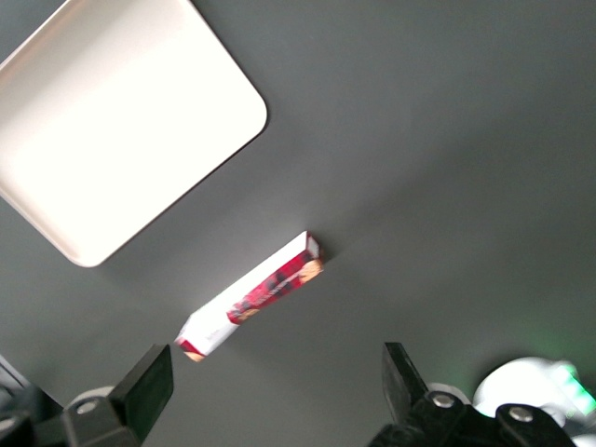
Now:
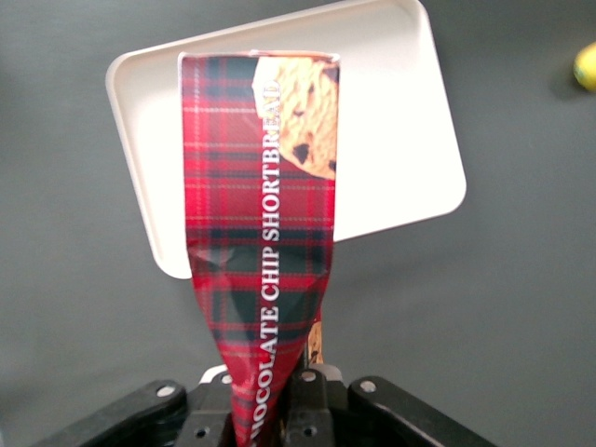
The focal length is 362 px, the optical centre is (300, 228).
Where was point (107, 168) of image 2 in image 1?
out of view
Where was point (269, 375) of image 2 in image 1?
moved
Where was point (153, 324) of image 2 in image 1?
[88, 290]
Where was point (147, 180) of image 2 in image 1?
[28, 193]
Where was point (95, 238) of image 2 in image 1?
[18, 246]
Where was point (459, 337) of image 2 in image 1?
[313, 231]
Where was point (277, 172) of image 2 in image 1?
out of view
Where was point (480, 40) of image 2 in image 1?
out of view
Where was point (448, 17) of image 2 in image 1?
out of view
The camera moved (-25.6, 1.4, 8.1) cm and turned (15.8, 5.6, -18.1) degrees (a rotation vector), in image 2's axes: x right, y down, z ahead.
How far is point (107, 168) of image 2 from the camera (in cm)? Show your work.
Match in image 1: out of view, so can't triangulate
Estimated depth ≈ 41.6 cm
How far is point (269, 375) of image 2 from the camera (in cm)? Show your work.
Match in image 1: it moved, so can't triangulate
Estimated depth ≈ 9.1 cm
